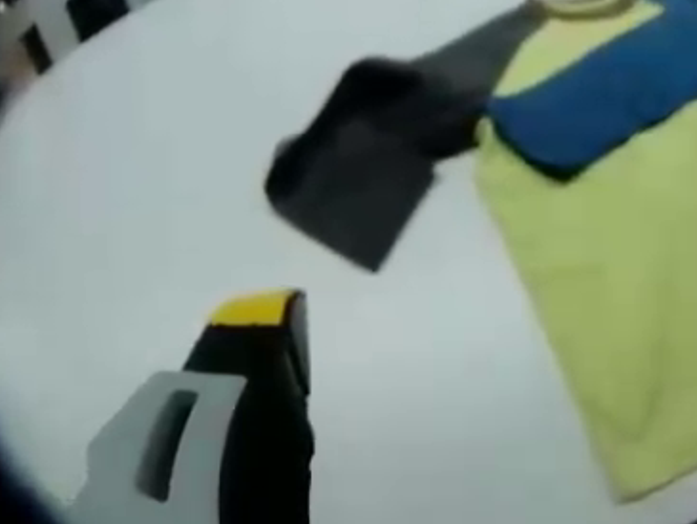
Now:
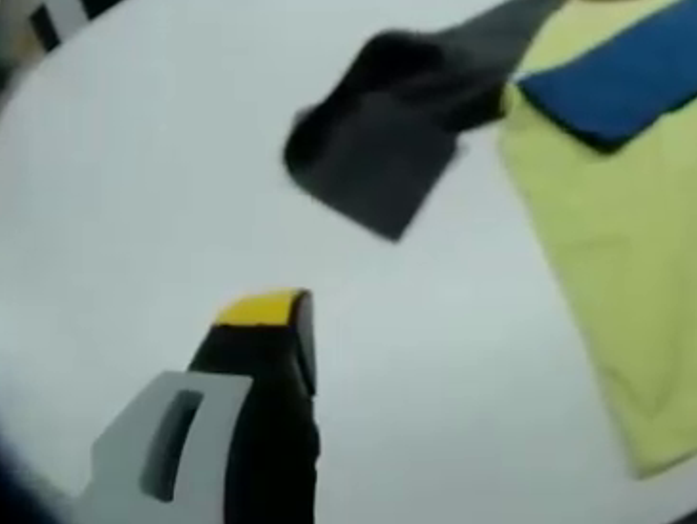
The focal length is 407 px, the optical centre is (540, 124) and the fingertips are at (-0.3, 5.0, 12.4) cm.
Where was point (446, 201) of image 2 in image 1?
[424, 230]
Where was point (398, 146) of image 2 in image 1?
[376, 175]
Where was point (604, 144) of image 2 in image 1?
[579, 166]
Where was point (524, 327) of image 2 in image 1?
[502, 355]
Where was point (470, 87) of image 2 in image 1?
[447, 113]
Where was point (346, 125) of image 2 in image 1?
[325, 155]
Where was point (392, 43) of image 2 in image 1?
[371, 71]
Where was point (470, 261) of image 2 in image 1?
[448, 289]
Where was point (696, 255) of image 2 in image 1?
[674, 276]
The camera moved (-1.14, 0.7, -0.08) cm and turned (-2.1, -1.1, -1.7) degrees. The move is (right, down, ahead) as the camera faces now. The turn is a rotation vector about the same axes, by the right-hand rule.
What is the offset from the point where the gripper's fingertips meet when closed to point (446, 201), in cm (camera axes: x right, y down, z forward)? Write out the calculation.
In image 1: (424, 230)
Lens distortion: too large to triangulate
Estimated depth ≈ 24.3 cm
Right of the camera = (x - centre x) × depth / focal length = (446 - 540) × 24.3 / 407 = -5.6 cm
Down from the camera = (y - centre y) × depth / focal length = (201 - 124) × 24.3 / 407 = 4.6 cm
Offset = (right, down, depth) - fingertips = (-5.6, 4.6, 24.3) - (-0.3, 5.0, 12.4) = (-5.3, -0.4, 11.9) cm
Is that point where the fingertips would close? no
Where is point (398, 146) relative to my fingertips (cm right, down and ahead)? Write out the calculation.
In image 1: (376, 175)
Lens distortion: too large to triangulate
Estimated depth ≈ 26.6 cm
Right of the camera ≈ -9.7 cm
Down from the camera ≈ 1.5 cm
Offset = (right, down, depth) - fingertips = (-9.7, 1.5, 26.6) - (-0.3, 5.0, 12.4) = (-9.4, -3.5, 14.2) cm
Is that point where the fingertips would close? no
